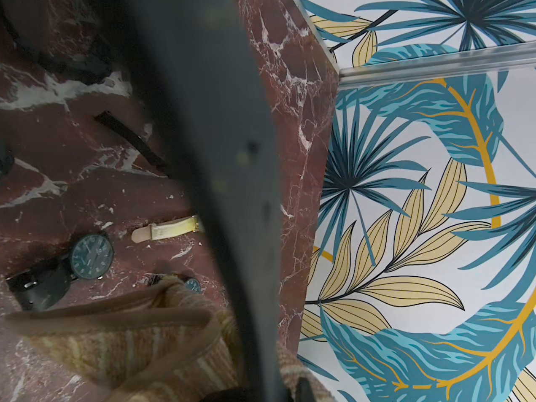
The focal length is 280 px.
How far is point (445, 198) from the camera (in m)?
0.634
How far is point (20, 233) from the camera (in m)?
0.223
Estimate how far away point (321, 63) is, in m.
0.620
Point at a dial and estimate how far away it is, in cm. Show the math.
Pixel: (90, 254)
Edges: (91, 234), (91, 279)
Size in the image = 279 - 234 = 45 px
True size: about 3.9 cm
Depth = focal length * true size / size in the image = 280 * 3.9 / 45 = 24.3 cm
